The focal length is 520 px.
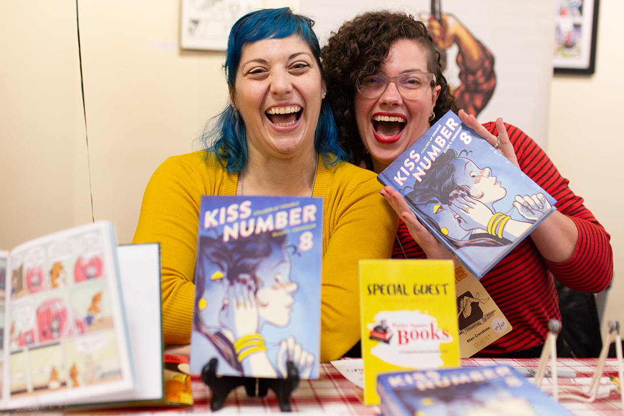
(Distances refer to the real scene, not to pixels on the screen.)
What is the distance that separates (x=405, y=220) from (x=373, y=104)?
46 cm

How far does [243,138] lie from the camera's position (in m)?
1.47

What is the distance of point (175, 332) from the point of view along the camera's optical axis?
3.58 feet

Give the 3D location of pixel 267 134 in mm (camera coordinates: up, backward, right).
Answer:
(191, -1337, -116)

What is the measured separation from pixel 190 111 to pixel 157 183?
1080 mm

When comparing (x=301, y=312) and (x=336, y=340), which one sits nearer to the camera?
(x=301, y=312)

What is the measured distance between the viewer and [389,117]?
149 centimetres

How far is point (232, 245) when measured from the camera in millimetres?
800

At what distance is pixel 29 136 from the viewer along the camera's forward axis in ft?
7.17

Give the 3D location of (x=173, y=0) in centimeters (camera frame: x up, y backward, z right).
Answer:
(90, -219, -60)

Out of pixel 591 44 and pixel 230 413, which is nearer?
pixel 230 413

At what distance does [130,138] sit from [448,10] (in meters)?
1.48

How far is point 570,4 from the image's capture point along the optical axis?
243 centimetres

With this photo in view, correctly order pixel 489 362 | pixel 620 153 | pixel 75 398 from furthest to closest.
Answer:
pixel 620 153 > pixel 489 362 > pixel 75 398

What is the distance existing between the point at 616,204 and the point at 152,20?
92.4 inches

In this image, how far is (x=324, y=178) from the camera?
4.58 ft

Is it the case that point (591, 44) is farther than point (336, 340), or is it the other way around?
point (591, 44)

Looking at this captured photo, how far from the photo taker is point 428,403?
2.13 feet

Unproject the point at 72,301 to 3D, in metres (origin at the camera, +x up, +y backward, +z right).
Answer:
(-0.13, -0.72, -0.34)

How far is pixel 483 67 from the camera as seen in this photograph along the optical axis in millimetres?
2258

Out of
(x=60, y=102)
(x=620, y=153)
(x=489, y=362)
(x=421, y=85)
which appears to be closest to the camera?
(x=489, y=362)

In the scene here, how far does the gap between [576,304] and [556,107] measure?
101 cm

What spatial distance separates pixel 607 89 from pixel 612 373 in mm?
1948
